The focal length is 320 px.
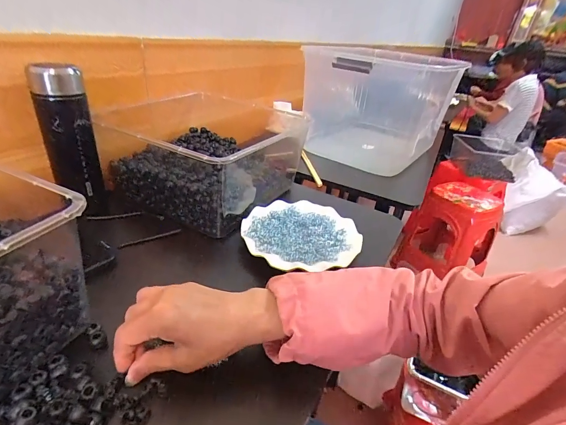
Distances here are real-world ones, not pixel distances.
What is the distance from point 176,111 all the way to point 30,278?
501 mm

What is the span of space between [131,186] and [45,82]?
18.6 centimetres

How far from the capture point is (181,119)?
72.5 cm

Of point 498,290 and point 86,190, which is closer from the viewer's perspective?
point 498,290

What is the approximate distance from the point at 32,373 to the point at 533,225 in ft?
8.637

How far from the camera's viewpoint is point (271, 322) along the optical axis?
29.6cm

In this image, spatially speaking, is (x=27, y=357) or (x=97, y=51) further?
(x=97, y=51)

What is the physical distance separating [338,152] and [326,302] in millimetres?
790

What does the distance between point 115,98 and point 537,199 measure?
2.442m

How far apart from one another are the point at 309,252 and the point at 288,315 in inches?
7.12

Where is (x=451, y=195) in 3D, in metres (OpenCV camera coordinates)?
(0.755, -0.074, 1.424)

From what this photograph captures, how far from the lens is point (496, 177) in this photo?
1633 mm

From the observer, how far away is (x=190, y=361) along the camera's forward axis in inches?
11.09

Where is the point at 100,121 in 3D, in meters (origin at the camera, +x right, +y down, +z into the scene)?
(-0.332, -0.164, 0.576)

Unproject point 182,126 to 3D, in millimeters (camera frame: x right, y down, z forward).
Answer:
(-237, -202, 746)

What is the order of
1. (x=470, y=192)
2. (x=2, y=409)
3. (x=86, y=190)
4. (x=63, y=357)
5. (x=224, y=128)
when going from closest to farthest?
(x=2, y=409), (x=63, y=357), (x=86, y=190), (x=224, y=128), (x=470, y=192)

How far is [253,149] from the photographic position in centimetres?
44.4

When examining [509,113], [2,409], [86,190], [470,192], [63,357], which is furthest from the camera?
[509,113]

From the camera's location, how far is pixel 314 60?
0.740 m

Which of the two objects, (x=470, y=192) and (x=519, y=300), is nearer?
(x=519, y=300)

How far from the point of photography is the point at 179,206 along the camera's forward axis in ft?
1.662

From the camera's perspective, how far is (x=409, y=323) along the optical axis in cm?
33.6

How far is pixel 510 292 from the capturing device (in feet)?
0.889
